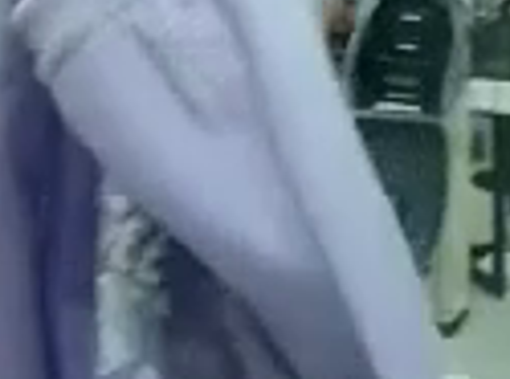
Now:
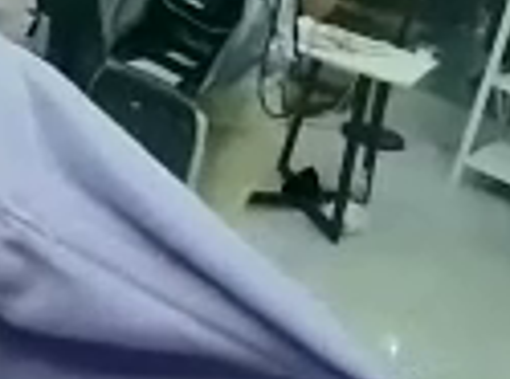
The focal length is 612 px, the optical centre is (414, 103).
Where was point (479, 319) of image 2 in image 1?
out of view
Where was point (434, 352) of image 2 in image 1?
out of view
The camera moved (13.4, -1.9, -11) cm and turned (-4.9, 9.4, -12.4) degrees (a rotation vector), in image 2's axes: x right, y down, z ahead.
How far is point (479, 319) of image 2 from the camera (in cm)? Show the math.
In image 1: out of view, so can't triangulate
Depth by eye: about 220.7 cm
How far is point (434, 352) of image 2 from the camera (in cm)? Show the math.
In image 1: out of view, so can't triangulate
Depth by eye: about 194.9 cm
